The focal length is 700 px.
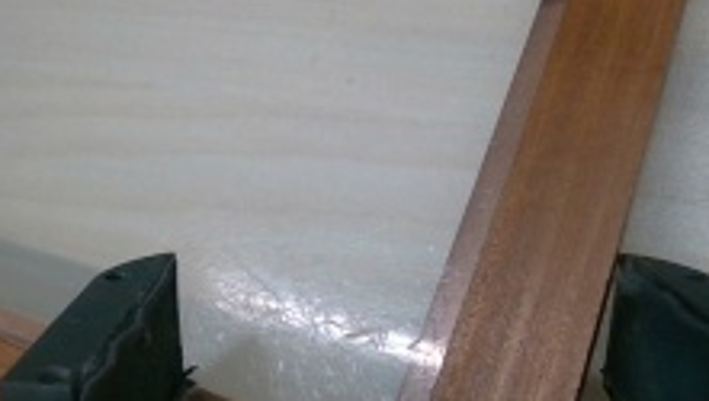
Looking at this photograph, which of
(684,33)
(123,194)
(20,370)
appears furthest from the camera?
(123,194)

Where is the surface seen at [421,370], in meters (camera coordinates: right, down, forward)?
(0.013, 0.034, 0.135)

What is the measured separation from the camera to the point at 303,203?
159mm

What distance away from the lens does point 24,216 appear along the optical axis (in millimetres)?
186

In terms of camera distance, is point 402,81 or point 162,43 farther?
point 162,43

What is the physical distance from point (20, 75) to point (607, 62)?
0.556 ft

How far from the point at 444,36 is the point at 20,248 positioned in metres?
0.122

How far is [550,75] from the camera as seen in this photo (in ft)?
0.365

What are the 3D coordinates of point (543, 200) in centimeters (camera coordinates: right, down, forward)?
(2.7, 0.0, 10.0)

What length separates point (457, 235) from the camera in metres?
0.141

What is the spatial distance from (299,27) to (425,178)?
2.14 inches

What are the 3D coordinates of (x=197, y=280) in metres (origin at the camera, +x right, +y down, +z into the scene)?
(-0.037, 0.019, 0.160)

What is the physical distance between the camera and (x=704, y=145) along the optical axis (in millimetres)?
134

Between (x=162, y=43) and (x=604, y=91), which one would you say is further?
(x=162, y=43)

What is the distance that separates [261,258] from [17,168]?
0.085 meters

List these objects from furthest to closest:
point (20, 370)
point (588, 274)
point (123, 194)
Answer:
point (123, 194) > point (588, 274) > point (20, 370)

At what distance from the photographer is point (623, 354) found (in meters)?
0.089

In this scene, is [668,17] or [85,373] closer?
[85,373]

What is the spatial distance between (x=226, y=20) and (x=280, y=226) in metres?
0.062

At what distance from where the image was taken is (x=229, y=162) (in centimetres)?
17.0

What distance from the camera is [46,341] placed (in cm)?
7.1

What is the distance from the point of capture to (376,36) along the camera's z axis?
0.551 ft
